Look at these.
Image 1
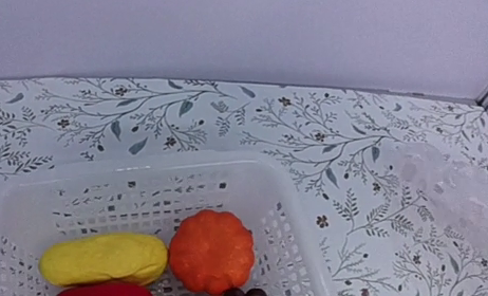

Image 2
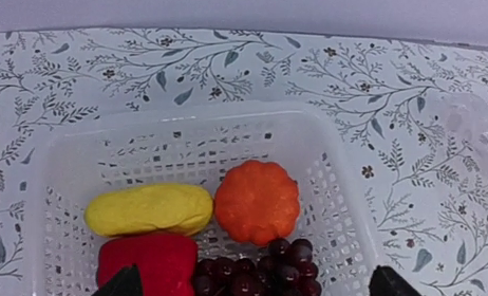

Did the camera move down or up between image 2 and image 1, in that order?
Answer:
up
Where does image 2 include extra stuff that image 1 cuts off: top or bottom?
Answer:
bottom
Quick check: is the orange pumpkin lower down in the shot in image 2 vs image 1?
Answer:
no
